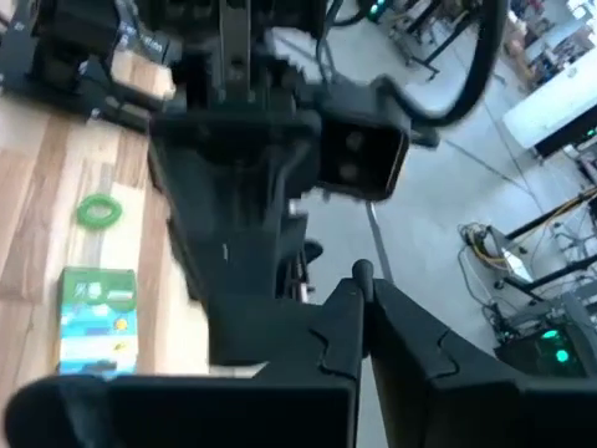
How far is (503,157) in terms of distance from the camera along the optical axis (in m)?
4.860

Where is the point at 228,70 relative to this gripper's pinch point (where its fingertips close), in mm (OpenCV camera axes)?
(-43, -73, 36)

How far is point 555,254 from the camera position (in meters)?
3.969

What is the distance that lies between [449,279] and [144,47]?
2480mm

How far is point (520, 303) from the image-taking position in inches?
127.34

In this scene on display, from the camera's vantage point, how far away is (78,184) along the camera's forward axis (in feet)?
1.746

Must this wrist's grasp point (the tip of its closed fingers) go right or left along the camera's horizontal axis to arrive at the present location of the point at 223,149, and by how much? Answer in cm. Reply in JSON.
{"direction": "left", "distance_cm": 4.4}

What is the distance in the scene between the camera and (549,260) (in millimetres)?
3774

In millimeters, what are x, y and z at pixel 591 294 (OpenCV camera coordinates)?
(1995, 479, 2602)

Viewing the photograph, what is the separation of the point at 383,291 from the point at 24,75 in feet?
2.010

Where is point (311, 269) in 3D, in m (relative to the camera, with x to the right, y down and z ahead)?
(0.065, 0.217, 1.932)

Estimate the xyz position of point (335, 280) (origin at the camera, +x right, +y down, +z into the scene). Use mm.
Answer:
(184, 280, 1992)

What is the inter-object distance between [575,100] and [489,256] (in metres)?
2.879

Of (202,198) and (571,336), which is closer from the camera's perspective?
(202,198)

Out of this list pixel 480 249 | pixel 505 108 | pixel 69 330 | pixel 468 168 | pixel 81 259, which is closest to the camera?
pixel 69 330

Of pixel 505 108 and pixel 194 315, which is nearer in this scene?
pixel 194 315

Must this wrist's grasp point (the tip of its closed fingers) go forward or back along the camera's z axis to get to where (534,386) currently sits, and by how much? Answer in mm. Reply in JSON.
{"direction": "back", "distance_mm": 74}

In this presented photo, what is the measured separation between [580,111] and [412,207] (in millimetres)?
3290

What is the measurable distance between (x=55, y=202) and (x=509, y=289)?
345.7 cm

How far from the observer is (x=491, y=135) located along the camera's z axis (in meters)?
5.104

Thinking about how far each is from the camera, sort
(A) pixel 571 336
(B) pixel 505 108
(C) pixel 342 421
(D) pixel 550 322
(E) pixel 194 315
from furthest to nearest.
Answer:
(B) pixel 505 108 > (D) pixel 550 322 > (A) pixel 571 336 > (E) pixel 194 315 > (C) pixel 342 421

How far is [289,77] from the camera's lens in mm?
158

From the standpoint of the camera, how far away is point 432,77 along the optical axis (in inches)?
194.67

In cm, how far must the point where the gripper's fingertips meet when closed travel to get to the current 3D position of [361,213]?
238.6

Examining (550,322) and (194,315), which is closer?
(194,315)

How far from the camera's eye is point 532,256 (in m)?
3.653

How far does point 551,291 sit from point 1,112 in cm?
384.0
